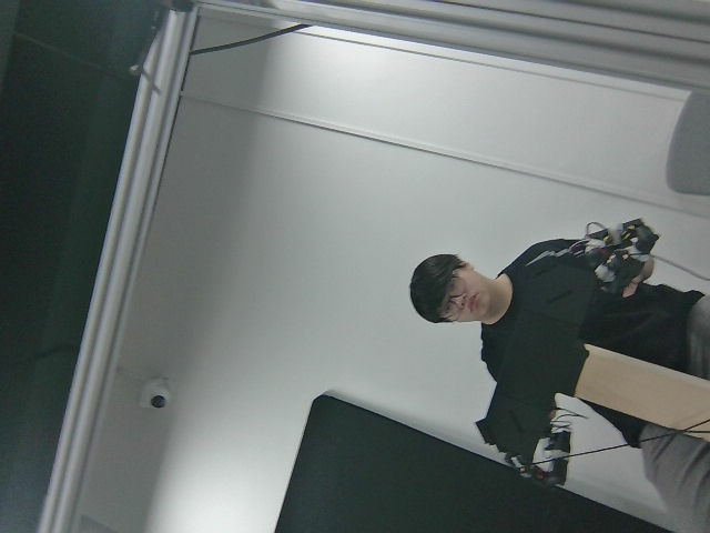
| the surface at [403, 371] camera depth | 2.42 metres |
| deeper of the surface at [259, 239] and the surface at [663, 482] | the surface at [259, 239] |
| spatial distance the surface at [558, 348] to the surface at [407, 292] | 1.39 metres |
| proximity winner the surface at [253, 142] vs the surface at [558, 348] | the surface at [558, 348] |
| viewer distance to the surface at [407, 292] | 2.42 metres |
